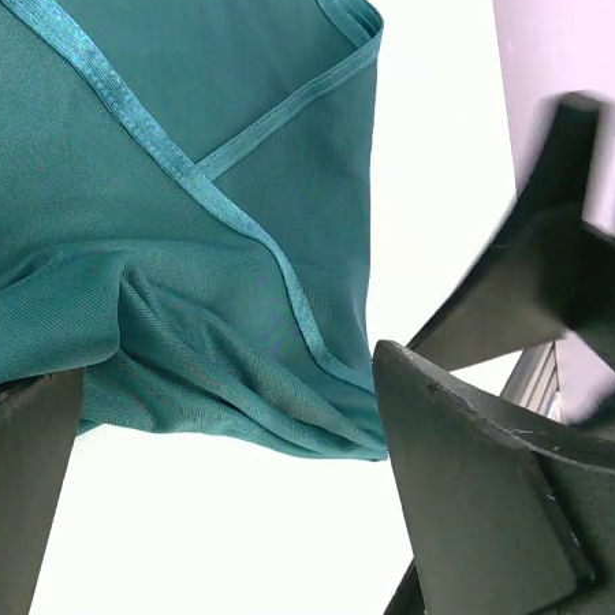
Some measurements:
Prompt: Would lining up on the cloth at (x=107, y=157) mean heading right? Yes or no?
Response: No

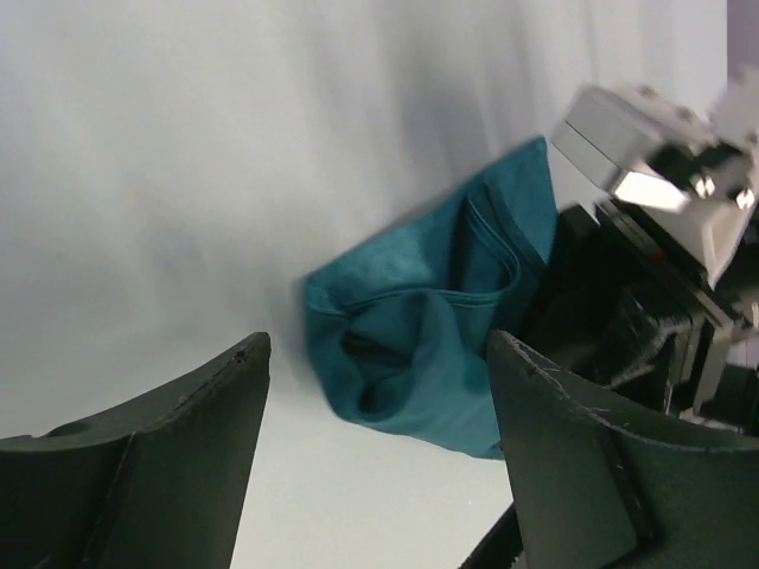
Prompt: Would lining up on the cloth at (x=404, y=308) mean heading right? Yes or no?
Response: Yes

